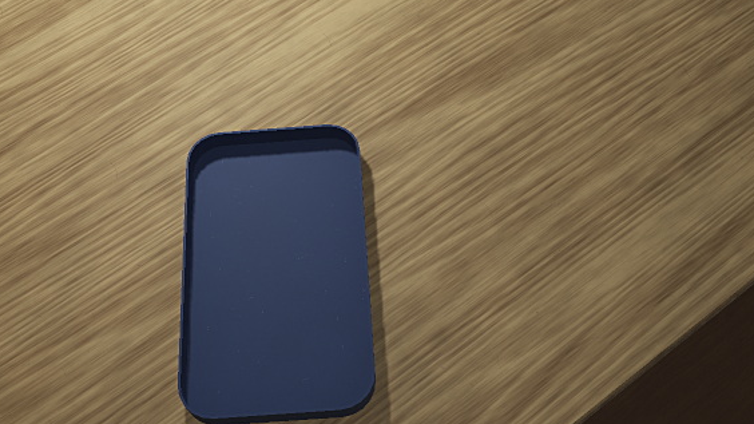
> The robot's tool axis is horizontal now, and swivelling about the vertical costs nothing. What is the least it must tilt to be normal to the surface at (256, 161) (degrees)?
90
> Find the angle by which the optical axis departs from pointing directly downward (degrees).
28
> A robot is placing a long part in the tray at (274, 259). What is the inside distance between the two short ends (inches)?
11
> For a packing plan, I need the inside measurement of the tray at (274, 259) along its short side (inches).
6
